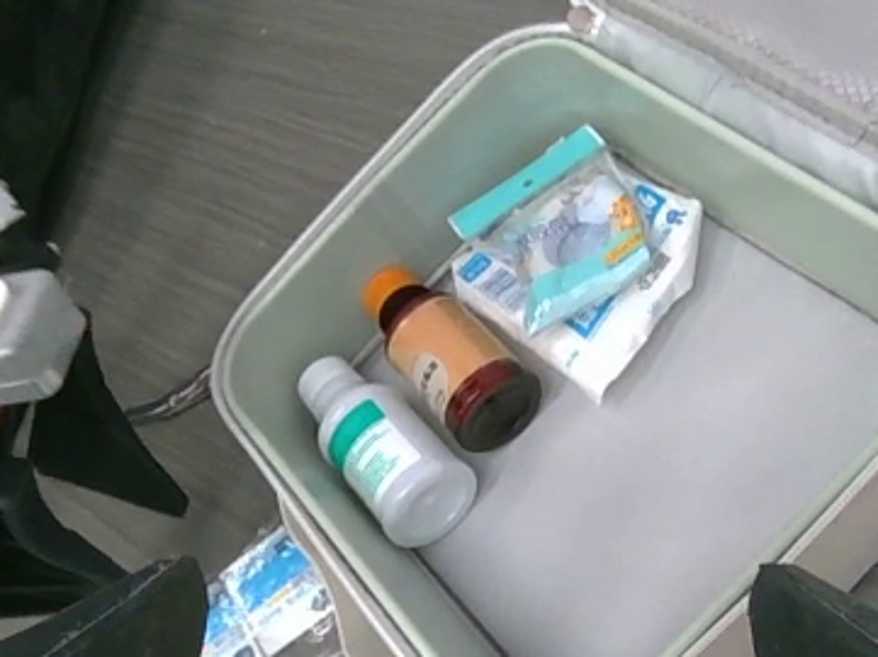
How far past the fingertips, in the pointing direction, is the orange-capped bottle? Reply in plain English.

That'd be 7.8 inches.

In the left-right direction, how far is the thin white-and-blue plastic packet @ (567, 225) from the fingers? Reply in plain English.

1.4 inches to the right, approximately.

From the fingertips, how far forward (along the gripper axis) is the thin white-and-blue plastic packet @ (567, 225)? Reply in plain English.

Estimated 10.4 inches.

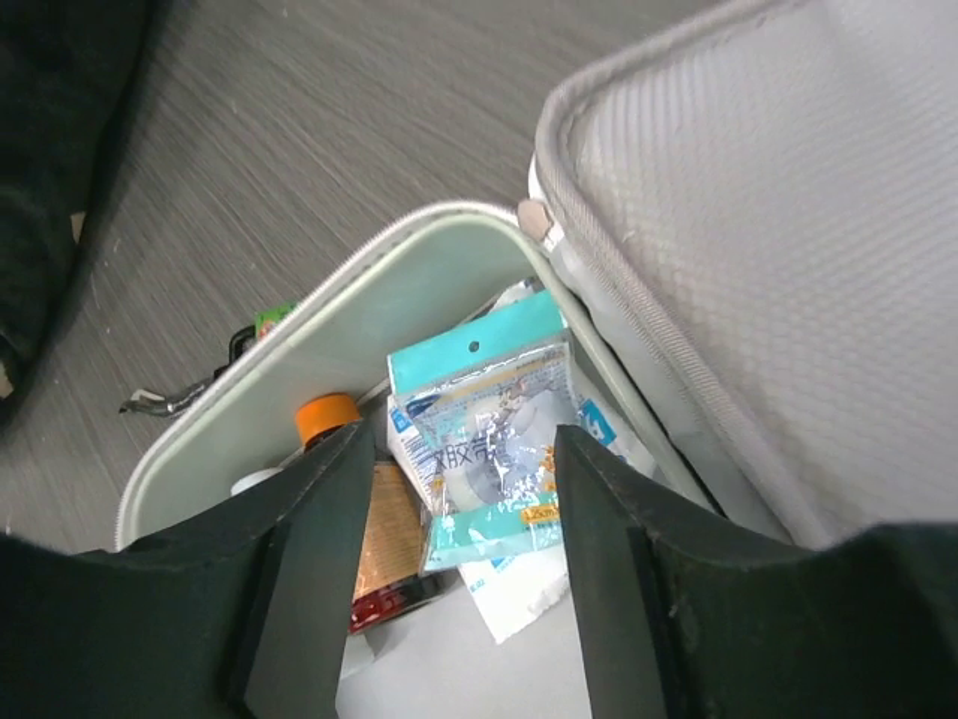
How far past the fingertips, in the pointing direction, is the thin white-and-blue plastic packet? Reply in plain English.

That'd be 2.2 inches.

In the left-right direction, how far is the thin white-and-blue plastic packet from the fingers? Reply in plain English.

0.3 inches to the right, approximately.

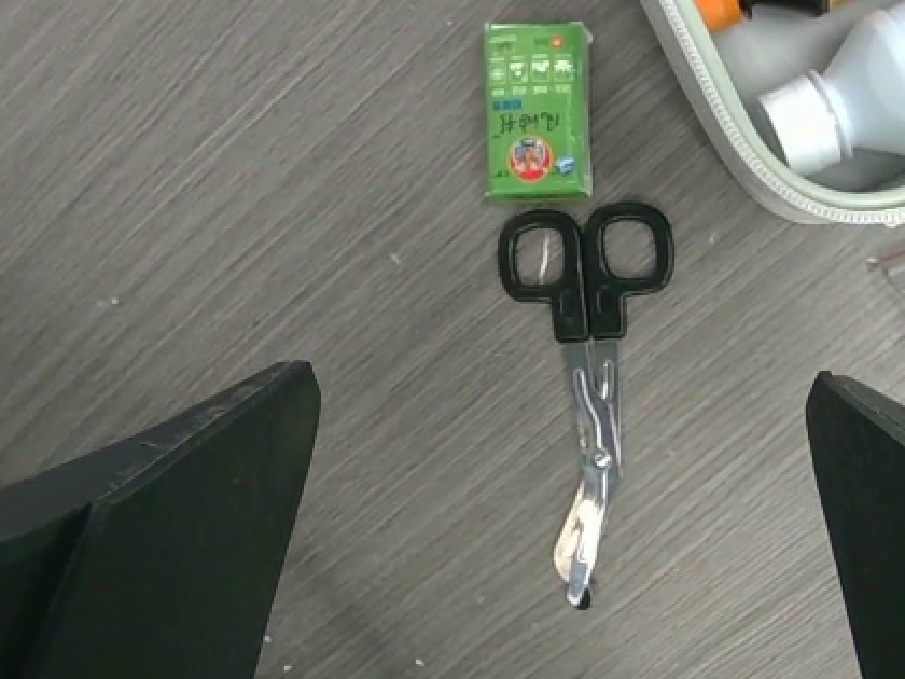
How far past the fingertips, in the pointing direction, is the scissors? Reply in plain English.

That'd be 4.2 inches.

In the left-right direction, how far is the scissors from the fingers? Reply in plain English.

0.3 inches to the right, approximately.

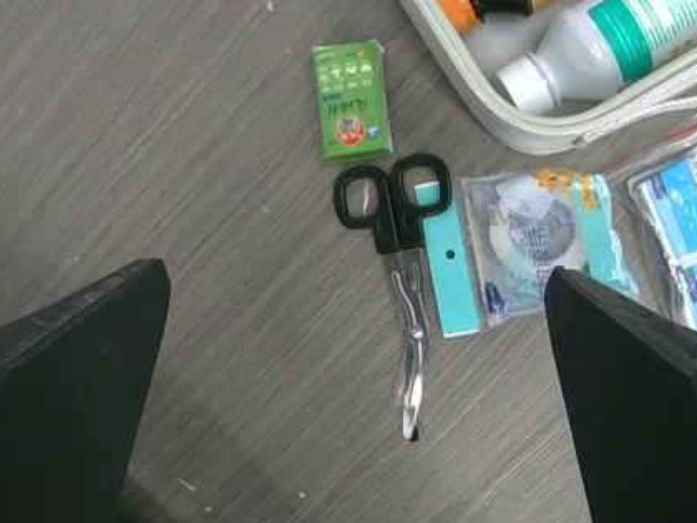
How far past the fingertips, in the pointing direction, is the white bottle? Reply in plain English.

That'd be 6.1 inches.

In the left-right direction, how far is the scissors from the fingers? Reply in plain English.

0.7 inches to the right, approximately.

